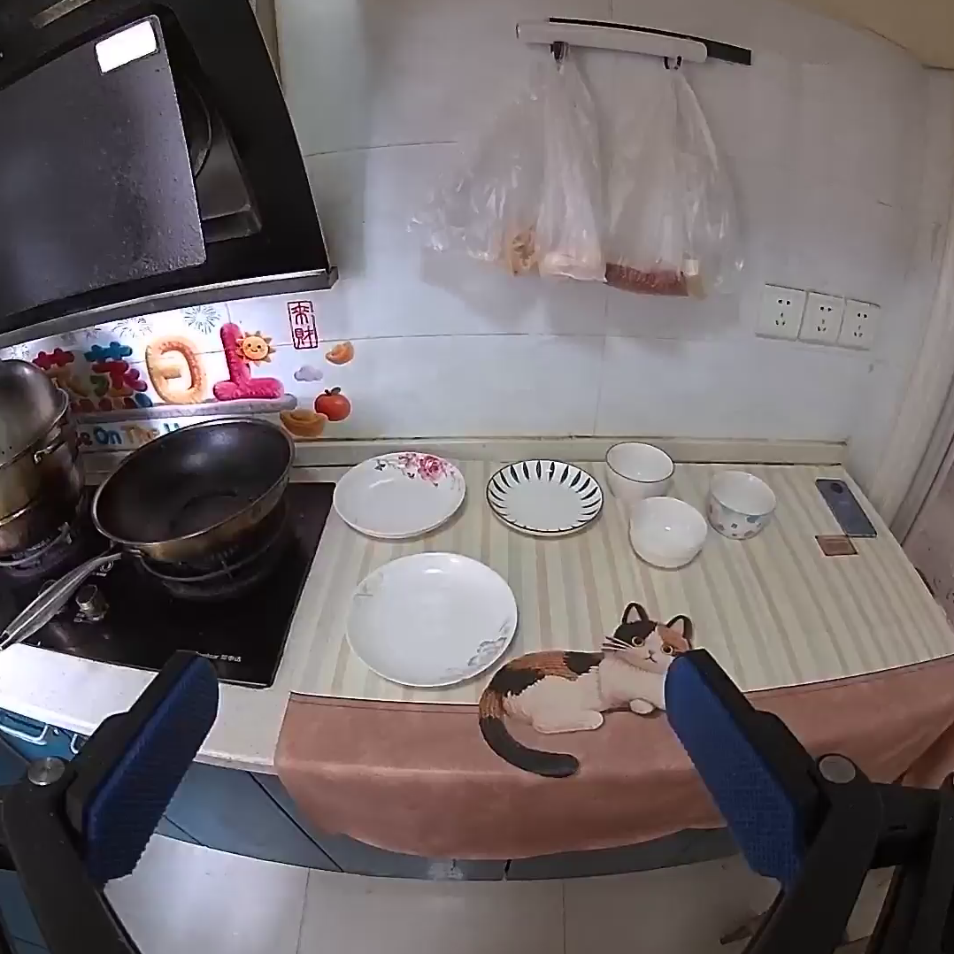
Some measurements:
Which side of the image, right or left, is farther from the wok?

right

Which side edge, left or right, would the wok leave the frame through if it took the longest horizontal path out?

right

Laying a cloth over one half of the frame, left or right, which half leaves the small card near (834, 545) covered?

right

